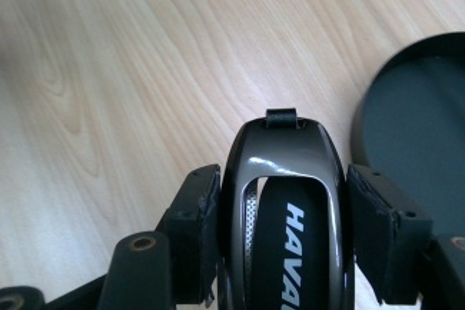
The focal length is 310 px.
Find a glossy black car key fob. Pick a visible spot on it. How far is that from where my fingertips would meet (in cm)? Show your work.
Where the fingertips would meet: pixel (281, 189), depth ≈ 11.2 cm
Glossy black car key fob: pixel (284, 229), depth ≈ 8.4 cm
Forward = object depth − fingertip depth = 8.4 − 11.2 = -2.8 cm
Right of the fingertips ≈ -0.2 cm
Down from the fingertips ≈ 0.9 cm
Distance = √(forward² + right² + down²) = √((-2.8)² + (-0.2)² + 0.9²) = 2.9 cm
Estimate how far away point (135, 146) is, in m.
0.235
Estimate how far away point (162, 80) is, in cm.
24.8
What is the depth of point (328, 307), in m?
0.081
